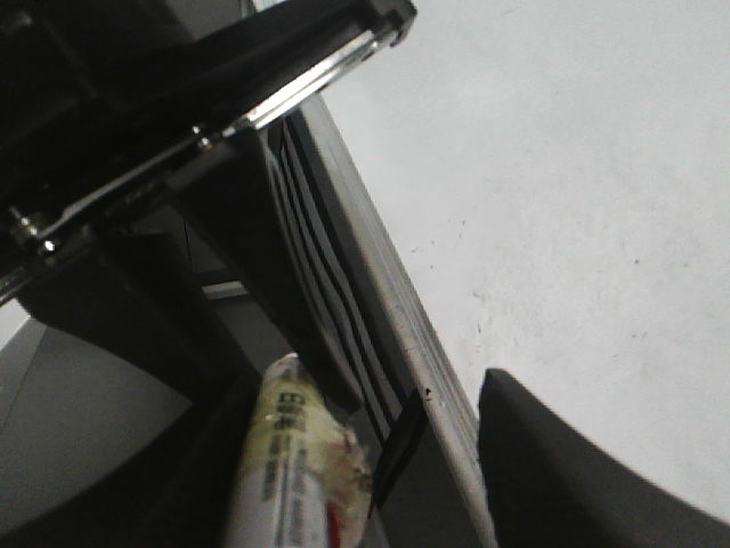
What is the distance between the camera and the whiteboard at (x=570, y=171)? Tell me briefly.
It's about 10.7 inches away.
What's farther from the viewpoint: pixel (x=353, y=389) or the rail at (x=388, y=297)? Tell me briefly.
My answer is the rail at (x=388, y=297).
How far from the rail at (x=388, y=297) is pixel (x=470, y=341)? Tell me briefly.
It comes to 2.1 inches.
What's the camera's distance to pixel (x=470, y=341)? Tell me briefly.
Around 10.7 inches.
